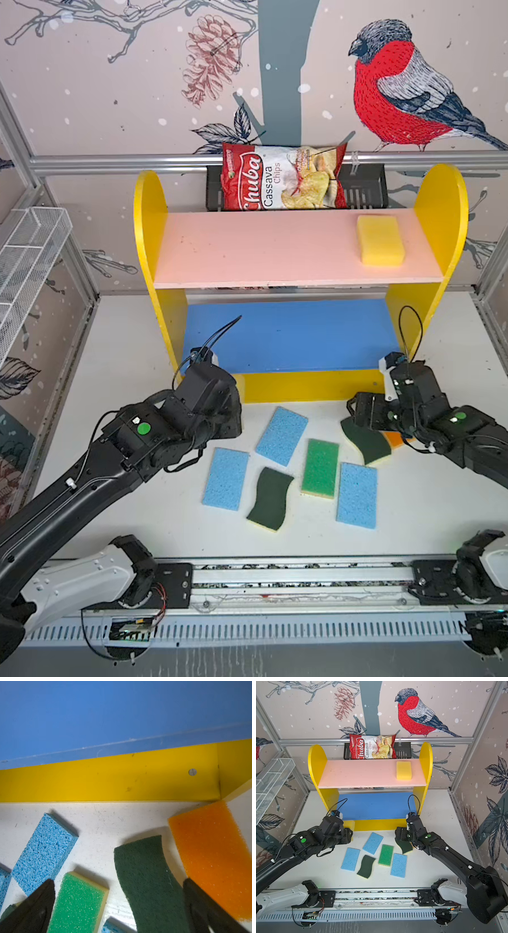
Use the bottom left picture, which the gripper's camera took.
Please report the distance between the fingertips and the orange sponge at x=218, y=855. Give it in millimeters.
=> around 128 mm
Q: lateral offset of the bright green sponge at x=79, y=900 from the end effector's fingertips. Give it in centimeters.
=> left by 5.4 cm
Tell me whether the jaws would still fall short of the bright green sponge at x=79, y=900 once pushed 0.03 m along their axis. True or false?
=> true
